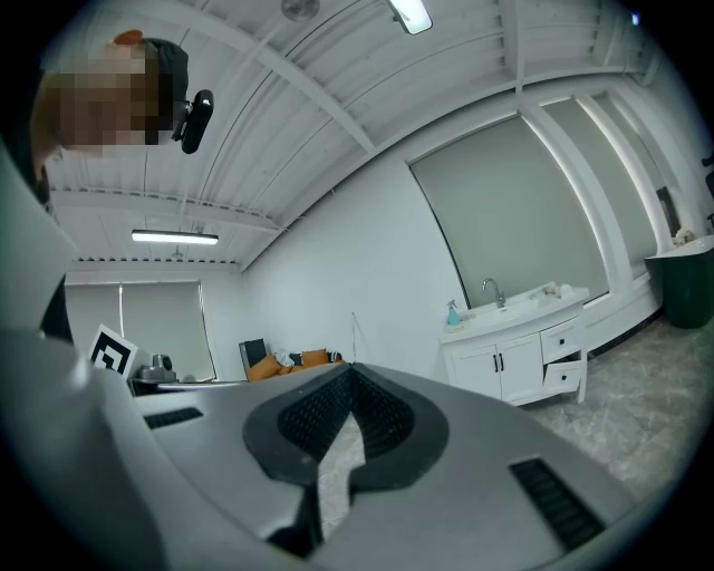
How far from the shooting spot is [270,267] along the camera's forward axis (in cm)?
293.4

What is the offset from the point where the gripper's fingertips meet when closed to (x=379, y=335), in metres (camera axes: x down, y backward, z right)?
(0.519, -1.657, 0.265)

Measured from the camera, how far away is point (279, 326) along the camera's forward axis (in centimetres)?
280.9

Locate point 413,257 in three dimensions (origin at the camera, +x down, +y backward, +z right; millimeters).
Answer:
(-242, -1562, 551)

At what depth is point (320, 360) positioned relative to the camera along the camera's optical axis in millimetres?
2000

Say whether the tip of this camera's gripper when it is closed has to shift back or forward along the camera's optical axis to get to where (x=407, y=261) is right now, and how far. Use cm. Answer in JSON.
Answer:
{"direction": "forward", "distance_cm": 148.5}

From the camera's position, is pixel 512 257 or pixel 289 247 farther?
pixel 289 247

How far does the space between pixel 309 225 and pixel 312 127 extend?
50.92 inches

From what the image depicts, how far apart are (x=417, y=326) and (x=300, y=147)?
2177 millimetres

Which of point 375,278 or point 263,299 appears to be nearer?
point 375,278

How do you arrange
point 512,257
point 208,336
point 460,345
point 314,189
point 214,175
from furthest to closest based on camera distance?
1. point 208,336
2. point 314,189
3. point 214,175
4. point 512,257
5. point 460,345

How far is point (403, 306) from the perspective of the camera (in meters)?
1.62

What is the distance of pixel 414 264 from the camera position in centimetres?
155.7

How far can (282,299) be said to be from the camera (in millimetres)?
2721

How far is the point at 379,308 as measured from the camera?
176.3 centimetres

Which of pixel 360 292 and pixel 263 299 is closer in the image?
pixel 360 292

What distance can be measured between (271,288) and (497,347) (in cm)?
321.5

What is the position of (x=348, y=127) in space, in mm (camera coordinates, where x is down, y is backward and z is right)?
(-1415, -1223, -66)

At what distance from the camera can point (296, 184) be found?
193.9cm

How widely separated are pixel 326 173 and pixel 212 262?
10.067ft

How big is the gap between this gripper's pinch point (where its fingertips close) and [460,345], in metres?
1.11

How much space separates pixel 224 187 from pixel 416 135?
7.452 feet

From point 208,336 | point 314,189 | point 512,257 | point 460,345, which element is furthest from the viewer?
point 208,336

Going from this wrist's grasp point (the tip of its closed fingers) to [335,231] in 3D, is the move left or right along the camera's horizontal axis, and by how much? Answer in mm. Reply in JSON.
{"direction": "left", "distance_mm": 255}

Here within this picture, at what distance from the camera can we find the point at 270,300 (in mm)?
2963

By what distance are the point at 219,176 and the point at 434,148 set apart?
238.5 centimetres

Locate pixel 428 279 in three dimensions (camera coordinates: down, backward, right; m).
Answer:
(-0.026, -1.486, 0.675)
